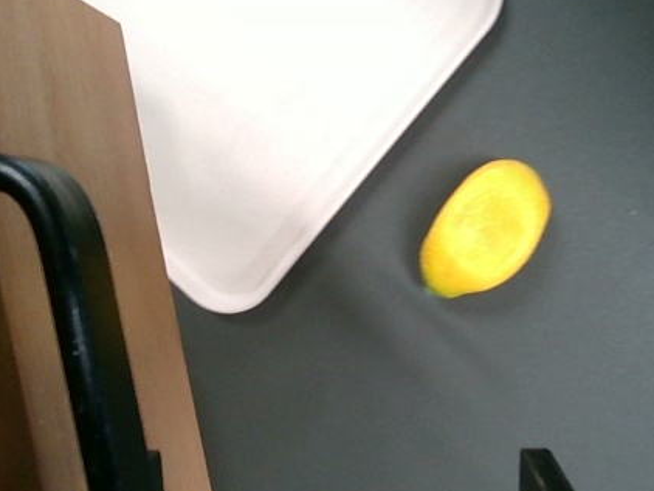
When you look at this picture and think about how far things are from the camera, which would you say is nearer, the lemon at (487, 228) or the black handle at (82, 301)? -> The black handle
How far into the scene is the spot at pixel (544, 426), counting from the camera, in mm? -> Approximately 349 millimetres
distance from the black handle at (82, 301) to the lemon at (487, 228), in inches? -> Approximately 9.5 inches
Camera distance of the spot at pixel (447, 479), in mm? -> Approximately 364 millimetres
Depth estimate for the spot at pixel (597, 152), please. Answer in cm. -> Approximately 33.2 centimetres
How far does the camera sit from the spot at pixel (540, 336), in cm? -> Approximately 34.6 centimetres
